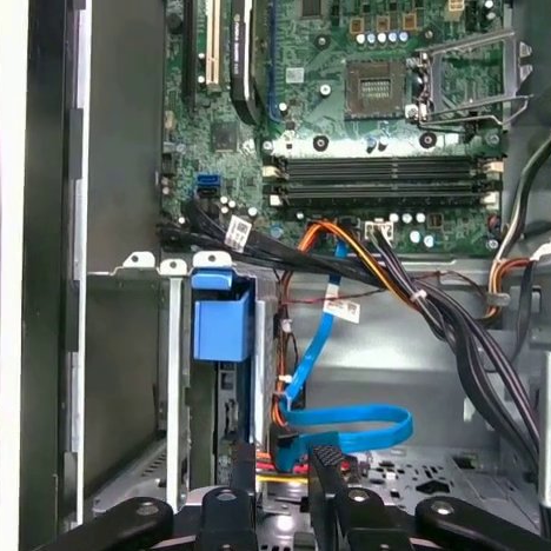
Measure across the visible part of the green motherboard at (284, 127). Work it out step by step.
Actual size ≈ 24.2 cm
Endpoints: (164, 127), (500, 127)
Size in pixels = 500 - 164 = 336 px
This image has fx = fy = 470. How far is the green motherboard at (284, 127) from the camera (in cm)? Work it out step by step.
Distance = focal length * actual size / size in pixels = 470 * 24.2 / 336 = 33.9 cm
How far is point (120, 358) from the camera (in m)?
0.292
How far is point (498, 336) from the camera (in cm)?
27.3
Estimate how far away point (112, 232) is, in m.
0.256
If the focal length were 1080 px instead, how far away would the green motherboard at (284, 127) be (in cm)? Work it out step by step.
Distance = focal length * actual size / size in pixels = 1080 * 24.2 / 336 = 77.8 cm
